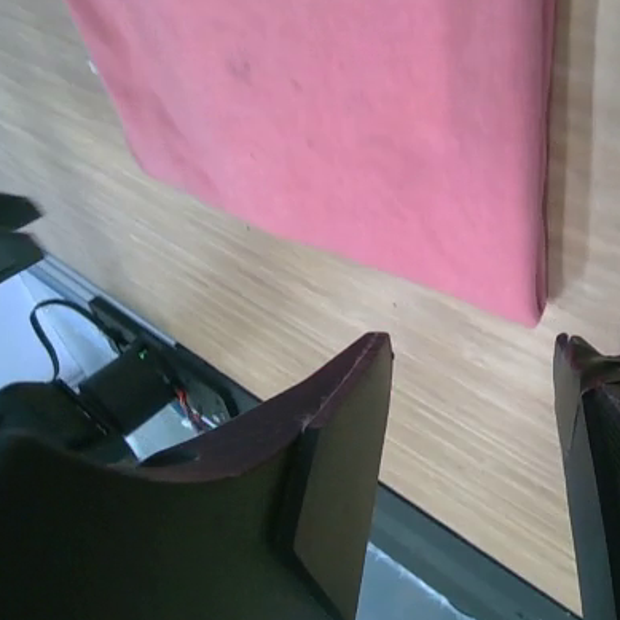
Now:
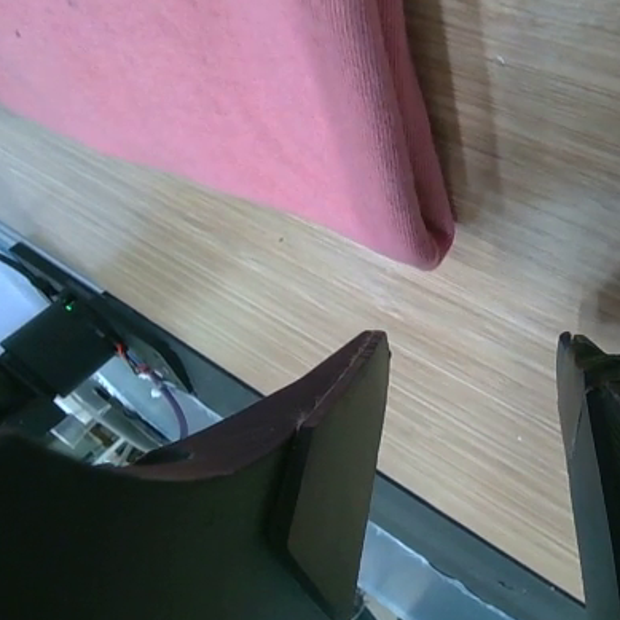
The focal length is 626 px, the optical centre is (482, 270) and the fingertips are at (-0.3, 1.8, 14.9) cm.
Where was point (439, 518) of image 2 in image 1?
[469, 551]
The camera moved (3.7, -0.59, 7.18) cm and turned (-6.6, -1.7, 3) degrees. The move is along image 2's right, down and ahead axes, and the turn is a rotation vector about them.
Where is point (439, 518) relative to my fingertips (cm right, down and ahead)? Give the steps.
In image 1: (469, 551)
Lens distortion: small
With the camera's turn undone = (469, 551) rotated by (6.6, 1.7, -3) degrees = (500, 468)
Parallax in x = 500 - 439 = 61 px
Pixels from centre = 500 - 482 = 18 px
Depth = (focal length * move right - pixels from centre * move ahead) / parallax = (626 * 3.7 - 18 * 7.18) / 61 = (2316.2 - 129.24) / 61 = 2186.96 / 61 = 35.9 cm
Right of the camera = (x - centre x) * depth / focal length = (439 - 482) * 35.9 / 626 = -2.5 cm
Down from the camera = (y - centre y) * depth / focal length = (518 - 270) * 35.9 / 626 = 14.2 cm
Offset = (right, down, depth) - fingertips = (-2.5, 14.2, 35.9) - (-0.3, 1.8, 14.9) = (-2.2, 12.4, 21.0) cm
Would closing now pinch that exact spot? no
